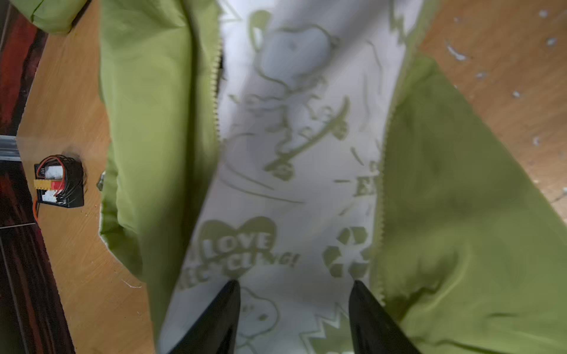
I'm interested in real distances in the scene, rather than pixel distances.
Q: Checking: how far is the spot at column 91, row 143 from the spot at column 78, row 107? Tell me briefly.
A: Just about 7 cm.
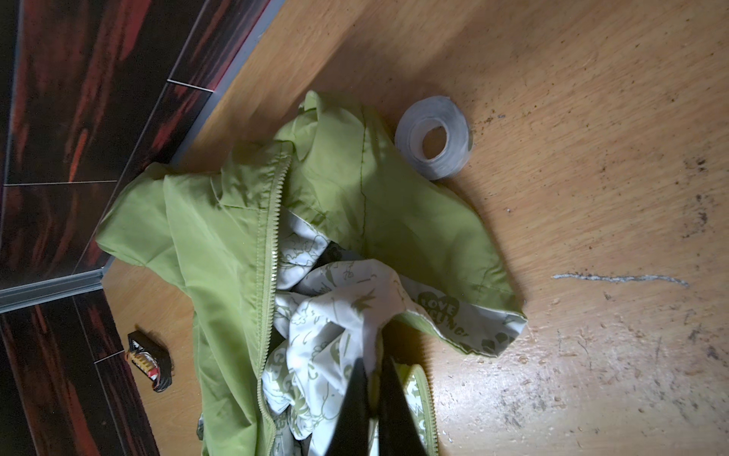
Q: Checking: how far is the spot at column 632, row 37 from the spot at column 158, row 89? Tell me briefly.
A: Just about 46 cm.
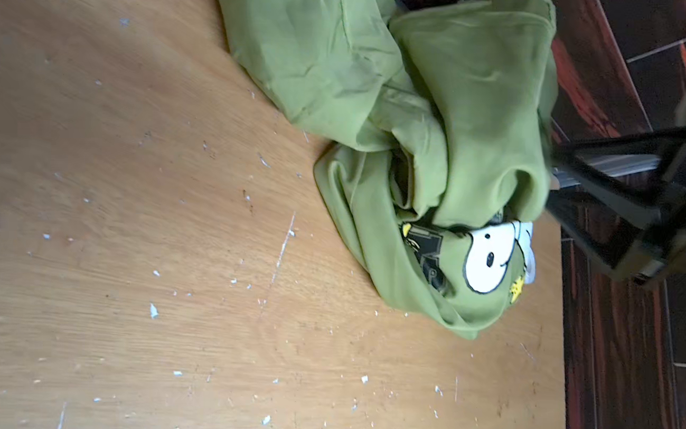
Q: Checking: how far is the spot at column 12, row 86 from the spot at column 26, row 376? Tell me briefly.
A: Just about 13 cm.
